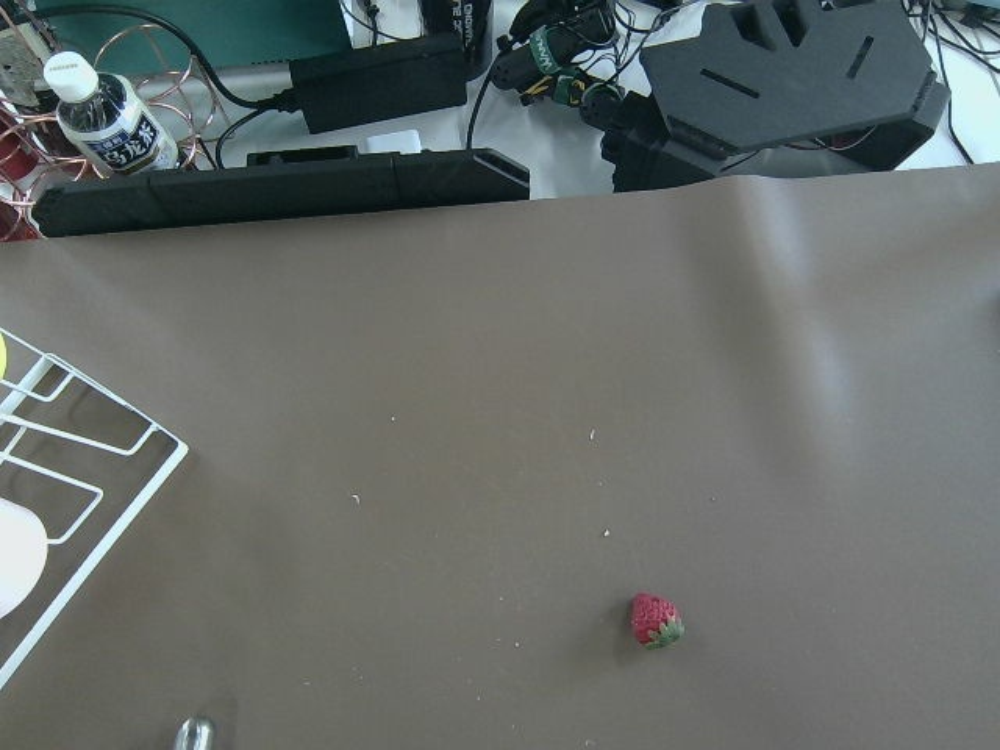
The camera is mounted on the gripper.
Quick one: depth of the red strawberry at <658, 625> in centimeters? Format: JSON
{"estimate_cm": 46.2}
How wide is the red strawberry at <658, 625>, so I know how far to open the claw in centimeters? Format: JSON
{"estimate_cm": 3.1}
